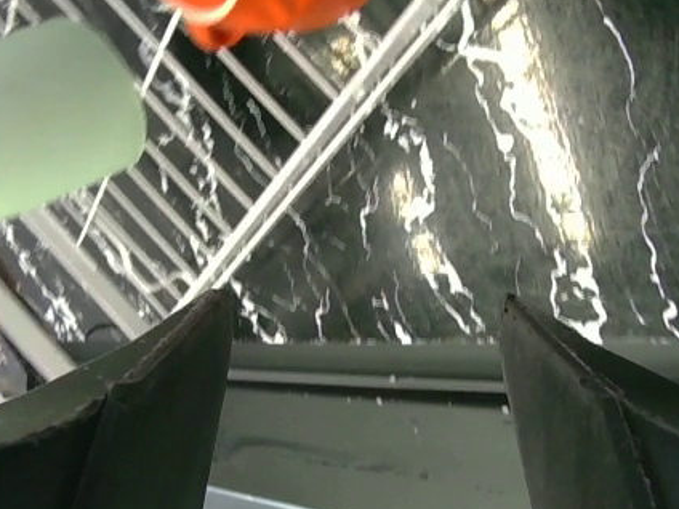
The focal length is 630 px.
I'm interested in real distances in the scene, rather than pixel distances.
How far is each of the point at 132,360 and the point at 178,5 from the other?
0.113 m

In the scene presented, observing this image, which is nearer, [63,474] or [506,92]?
[63,474]

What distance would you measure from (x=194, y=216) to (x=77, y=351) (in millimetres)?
291

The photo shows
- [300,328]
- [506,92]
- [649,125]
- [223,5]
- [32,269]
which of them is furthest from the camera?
[32,269]

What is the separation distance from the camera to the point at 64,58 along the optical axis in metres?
0.272

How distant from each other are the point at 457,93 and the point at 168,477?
0.196 metres

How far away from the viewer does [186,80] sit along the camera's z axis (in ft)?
1.114

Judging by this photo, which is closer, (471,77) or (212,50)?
(471,77)

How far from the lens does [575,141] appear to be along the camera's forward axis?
23.8cm

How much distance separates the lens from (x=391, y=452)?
41.1 centimetres

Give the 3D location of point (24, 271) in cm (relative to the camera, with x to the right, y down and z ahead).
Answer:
(-28.6, 1.5, 58.4)

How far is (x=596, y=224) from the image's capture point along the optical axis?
252 mm

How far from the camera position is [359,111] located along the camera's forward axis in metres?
0.287

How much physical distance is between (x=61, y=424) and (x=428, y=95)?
218 millimetres

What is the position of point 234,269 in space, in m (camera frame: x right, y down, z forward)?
(-0.066, 0.009, 0.403)

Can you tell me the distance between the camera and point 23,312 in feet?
1.178

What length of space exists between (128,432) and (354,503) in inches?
16.23

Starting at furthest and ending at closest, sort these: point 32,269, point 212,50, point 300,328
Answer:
point 32,269 > point 300,328 > point 212,50

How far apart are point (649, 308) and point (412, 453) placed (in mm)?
194

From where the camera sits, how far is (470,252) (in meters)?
0.295

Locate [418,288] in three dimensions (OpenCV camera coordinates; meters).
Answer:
(0.041, 0.018, 0.325)

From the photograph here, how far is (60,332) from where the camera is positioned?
24.15 inches

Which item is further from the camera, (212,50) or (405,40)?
(212,50)
